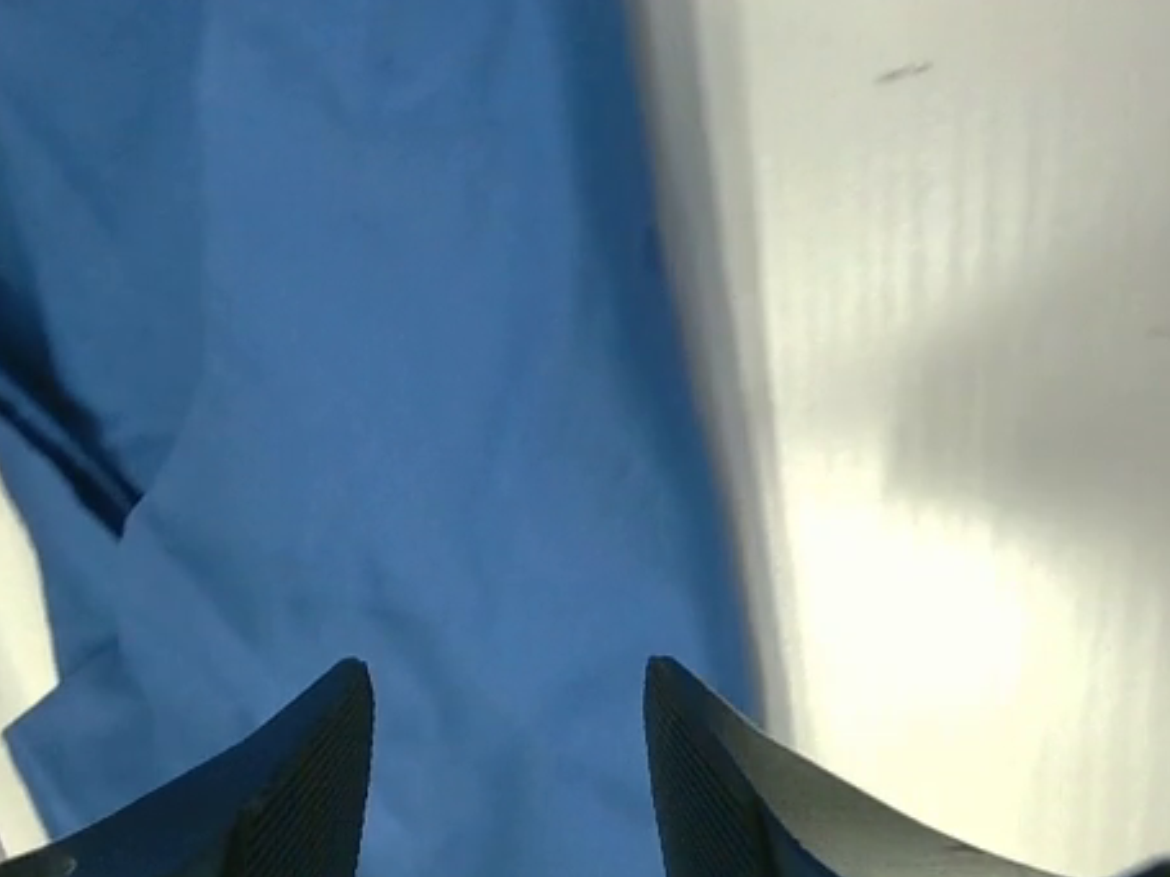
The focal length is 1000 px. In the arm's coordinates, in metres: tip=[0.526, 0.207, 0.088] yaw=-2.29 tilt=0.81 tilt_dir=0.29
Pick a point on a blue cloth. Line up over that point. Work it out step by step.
Blue cloth: at (279, 232)
Where the gripper would land: (671, 569)
Gap right in the picture ≈ -0.096 m
Gap up in the picture ≈ 0.049 m
Picture right, in the arm's axes = (cos(yaw), sin(yaw)) = (cos(-2.29), sin(-2.29)) = (-0.659, -0.752)
Picture up, in the arm's axes = (-sin(yaw), cos(yaw)) = (0.752, -0.659)
Move = gap right × picture right + gap up × picture up = -0.096 × (-0.659, -0.752) + 0.049 × (0.752, -0.659) = (0.100, 0.040) m
Target = tip + move = (0.526, 0.207) + (0.100, 0.040) = (0.626, 0.247) m
Length of the move = √(0.100² + 0.040²) = 0.108 m
Already lined up (within 0.02 m)? 0.108 ≥ 0.02, so no
